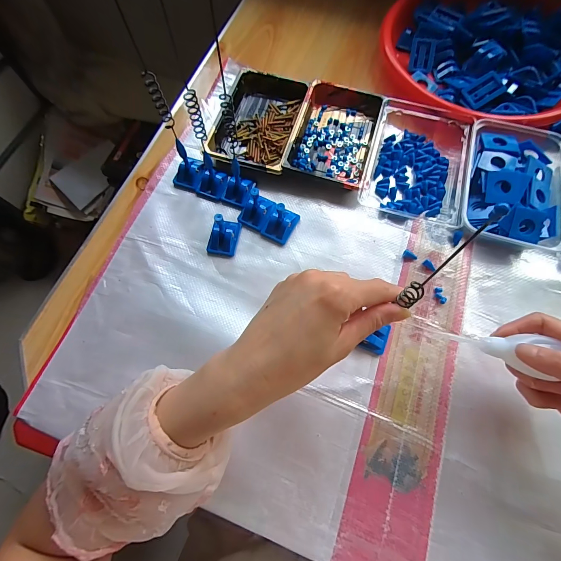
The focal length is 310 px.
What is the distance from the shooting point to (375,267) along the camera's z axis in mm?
360

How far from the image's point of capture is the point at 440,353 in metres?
0.32

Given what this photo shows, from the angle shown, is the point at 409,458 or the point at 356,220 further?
the point at 356,220

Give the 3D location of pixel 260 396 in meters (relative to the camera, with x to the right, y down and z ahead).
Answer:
(-0.013, 0.075, 0.199)

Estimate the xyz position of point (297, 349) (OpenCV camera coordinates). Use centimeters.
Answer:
(1.1, 4.4, 19.7)

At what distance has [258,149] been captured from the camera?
417mm

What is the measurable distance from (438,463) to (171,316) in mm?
301

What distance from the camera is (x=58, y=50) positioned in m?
0.86

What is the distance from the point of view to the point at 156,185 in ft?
1.32

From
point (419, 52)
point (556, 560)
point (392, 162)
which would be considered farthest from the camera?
point (419, 52)

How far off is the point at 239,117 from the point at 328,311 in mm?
362

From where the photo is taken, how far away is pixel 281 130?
427 mm

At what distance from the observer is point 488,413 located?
305 mm

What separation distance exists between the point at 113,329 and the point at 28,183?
0.94m

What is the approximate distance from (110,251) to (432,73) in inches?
20.69

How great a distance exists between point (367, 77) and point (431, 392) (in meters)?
0.46

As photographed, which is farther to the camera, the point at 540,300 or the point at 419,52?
the point at 419,52

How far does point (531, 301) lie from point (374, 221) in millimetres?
196

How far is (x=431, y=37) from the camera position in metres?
0.46

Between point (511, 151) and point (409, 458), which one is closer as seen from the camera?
point (409, 458)

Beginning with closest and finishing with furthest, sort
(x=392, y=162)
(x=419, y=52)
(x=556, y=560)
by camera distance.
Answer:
1. (x=556, y=560)
2. (x=392, y=162)
3. (x=419, y=52)

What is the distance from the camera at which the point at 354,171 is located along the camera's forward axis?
0.41 meters

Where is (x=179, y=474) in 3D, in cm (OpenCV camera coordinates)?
(-6.8, 13.2, 21.1)
